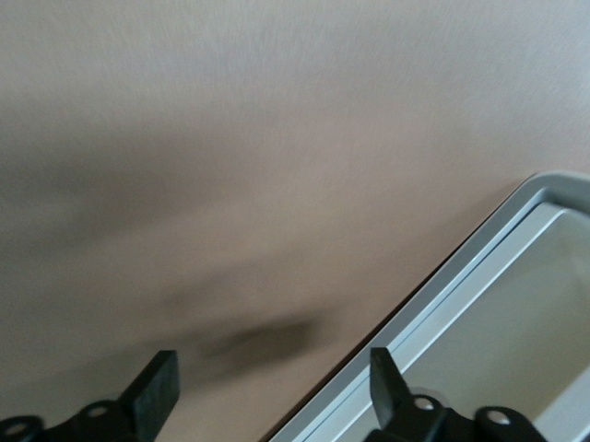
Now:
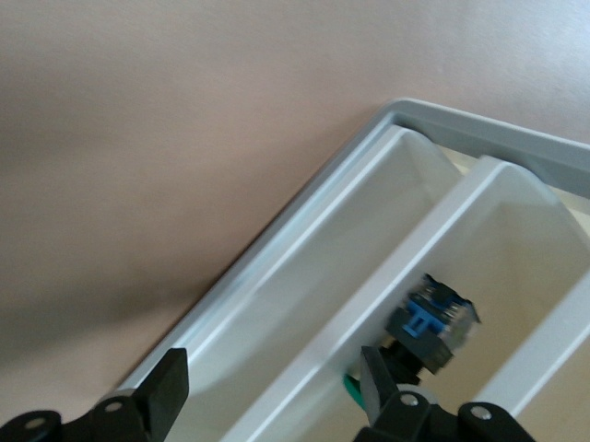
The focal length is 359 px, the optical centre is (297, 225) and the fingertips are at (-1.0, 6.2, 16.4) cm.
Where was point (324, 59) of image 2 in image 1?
[462, 131]
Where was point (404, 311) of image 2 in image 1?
out of view
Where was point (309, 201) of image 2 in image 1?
[444, 290]
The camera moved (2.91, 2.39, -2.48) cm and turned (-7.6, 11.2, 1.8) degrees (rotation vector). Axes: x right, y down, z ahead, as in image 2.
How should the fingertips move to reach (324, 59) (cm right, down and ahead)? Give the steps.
In image 1: (462, 131)
Lens distortion: small
Without the rotation = (462, 131) rotated by (7.6, -11.2, -1.8) degrees = (385, 82)
Parallax in x = 385 - 324 = 61 px
Pixels from centre = 385 - 297 = 88 px
Depth = (focal length * move right - pixels from centre * move ahead) / parallax = (359 * 2.91 - 88 * (-2.48)) / 61 = (1044.69 - (-218.24)) / 61 = 1262.93 / 61 = 20.7 cm
Right of the camera = (x - centre x) * depth / focal length = (324 - 297) * 20.7 / 359 = 1.6 cm
Down from the camera = (y - centre y) * depth / focal length = (59 - 225) * 20.7 / 359 = -9.6 cm
From the fingertips = (right, down, depth) - fingertips = (1.6, -9.6, 20.7) - (-1.0, 6.2, 16.4) = (2.6, -15.8, 4.3) cm
Between the fingers? no
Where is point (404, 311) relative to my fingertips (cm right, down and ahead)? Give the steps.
In image 1: out of view, so can't triangulate
Estimated depth ≈ 18.3 cm
Right of the camera = (x - centre x) * depth / focal length = (404 - 297) * 18.3 / 359 = 5.5 cm
Down from the camera = (y - centre y) * depth / focal length = (311 - 225) * 18.3 / 359 = 4.4 cm
From the fingertips = (right, down, depth) - fingertips = (5.5, 4.4, 18.3) - (-1.0, 6.2, 16.4) = (6.5, -1.8, 1.9) cm
Between the fingers? no
